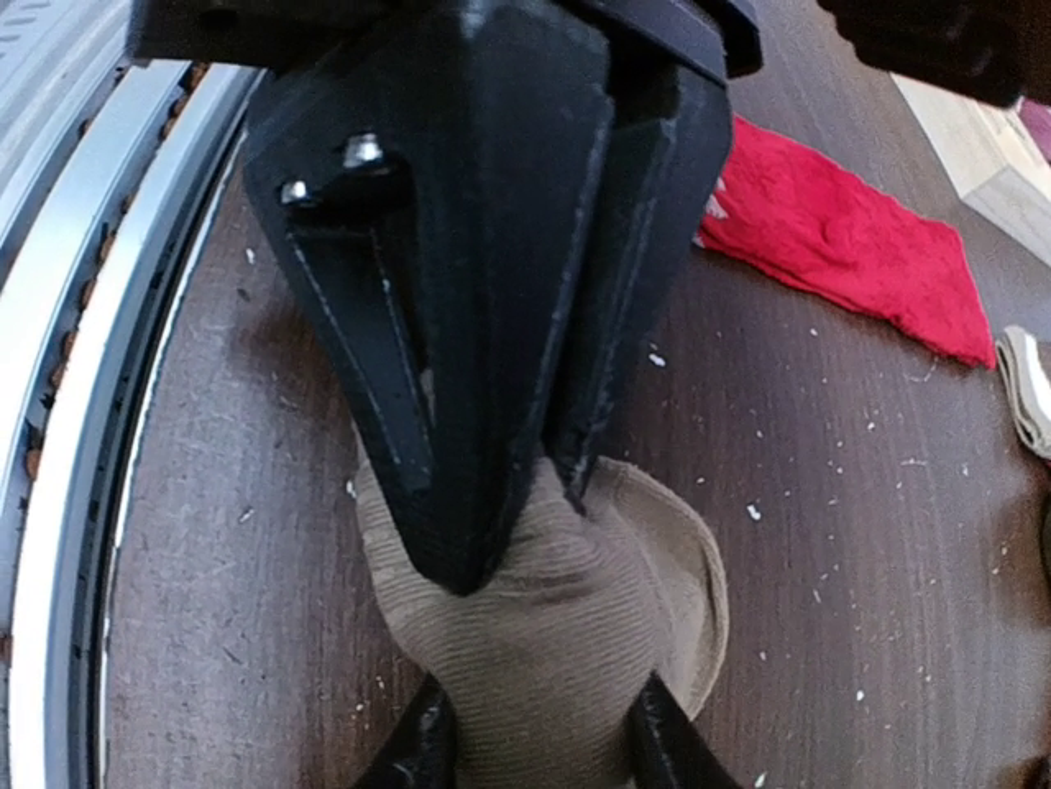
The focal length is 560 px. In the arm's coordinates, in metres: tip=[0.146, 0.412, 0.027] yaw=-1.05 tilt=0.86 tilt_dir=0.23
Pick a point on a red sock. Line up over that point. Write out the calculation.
Red sock: at (790, 212)
Spot straight below the gripper: (541, 689)
Offset right in the image ≈ 0.102 m
Offset up in the image ≈ 0.146 m
Image right, in the arm's axes = (cos(yaw), sin(yaw)) = (cos(-1.05), sin(-1.05)) = (0.498, -0.867)
Image up, in the arm's axes = (-sin(yaw), cos(yaw)) = (0.867, 0.498)
Move = offset right × image right + offset up × image up = 0.102 × (0.498, -0.867) + 0.146 × (0.867, 0.498) = (0.177, -0.016) m
Goal = tip + move = (0.146, 0.412) + (0.177, -0.016) = (0.323, 0.396) m
Distance to move = √(0.177² + (-0.016)²) = 0.178 m
Lined up before moving (within 0.02 m)? 0.178 ≥ 0.02, so no
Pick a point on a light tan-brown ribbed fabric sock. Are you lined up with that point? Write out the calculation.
Light tan-brown ribbed fabric sock: at (608, 595)
Spot straight below the gripper: (541, 689)
Offset right in the image ≈ 0.003 m
Offset up in the image ≈ 0.017 m
Image right, in the arm's axes = (cos(yaw), sin(yaw)) = (cos(-1.05), sin(-1.05)) = (0.498, -0.867)
Image up, in the arm's axes = (-sin(yaw), cos(yaw)) = (0.867, 0.498)
Move = offset right × image right + offset up × image up = 0.003 × (0.498, -0.867) + 0.017 × (0.867, 0.498) = (0.016, 0.006) m
Goal = tip + move = (0.146, 0.412) + (0.016, 0.006) = (0.162, 0.418) m
Distance to move = √(0.016² + 0.006²) = 0.017 m
Lined up (within 0.02 m)? 0.017 < 0.02, so yes
